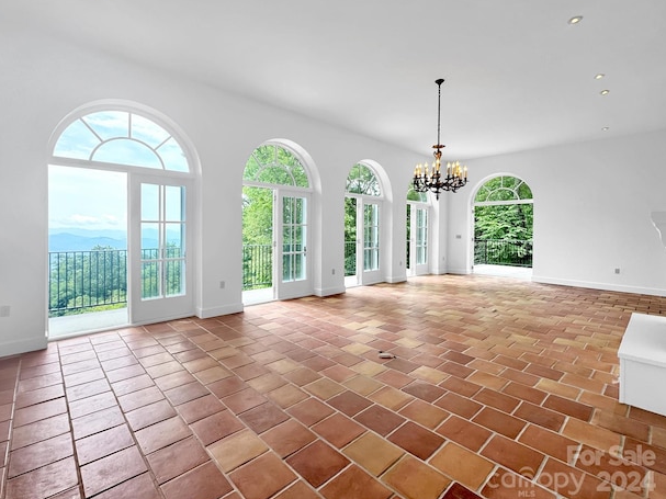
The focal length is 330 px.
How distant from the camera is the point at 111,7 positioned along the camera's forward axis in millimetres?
2786

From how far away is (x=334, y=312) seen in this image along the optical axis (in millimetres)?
4704

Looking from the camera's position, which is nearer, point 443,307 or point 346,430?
point 346,430

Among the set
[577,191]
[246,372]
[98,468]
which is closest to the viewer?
[98,468]

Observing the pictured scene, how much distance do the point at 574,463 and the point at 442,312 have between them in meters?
3.11

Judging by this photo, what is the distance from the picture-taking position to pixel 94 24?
119 inches

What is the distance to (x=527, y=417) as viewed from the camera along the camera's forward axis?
6.86 ft

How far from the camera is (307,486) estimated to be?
1521 millimetres

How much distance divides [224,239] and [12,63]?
8.68 ft

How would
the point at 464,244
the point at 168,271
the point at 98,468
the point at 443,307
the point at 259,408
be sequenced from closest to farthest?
1. the point at 98,468
2. the point at 259,408
3. the point at 168,271
4. the point at 443,307
5. the point at 464,244

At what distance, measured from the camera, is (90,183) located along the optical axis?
4844 millimetres

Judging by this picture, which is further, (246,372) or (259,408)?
(246,372)

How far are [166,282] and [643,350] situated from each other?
4.69 m

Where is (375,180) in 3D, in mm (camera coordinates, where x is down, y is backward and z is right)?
(-1522, -7249, 939)

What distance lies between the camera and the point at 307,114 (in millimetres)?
5321

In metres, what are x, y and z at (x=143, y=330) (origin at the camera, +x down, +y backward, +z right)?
(0.93, -3.78, -2.19)

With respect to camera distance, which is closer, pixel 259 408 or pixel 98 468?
pixel 98 468

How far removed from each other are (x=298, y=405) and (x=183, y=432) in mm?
709

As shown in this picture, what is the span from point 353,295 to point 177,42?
14.3 ft

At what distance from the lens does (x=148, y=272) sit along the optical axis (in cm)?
405

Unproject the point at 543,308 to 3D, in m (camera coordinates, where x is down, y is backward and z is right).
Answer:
(0.89, -5.01, 3.17)

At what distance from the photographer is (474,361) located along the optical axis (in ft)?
9.75

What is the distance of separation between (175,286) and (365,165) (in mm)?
4489
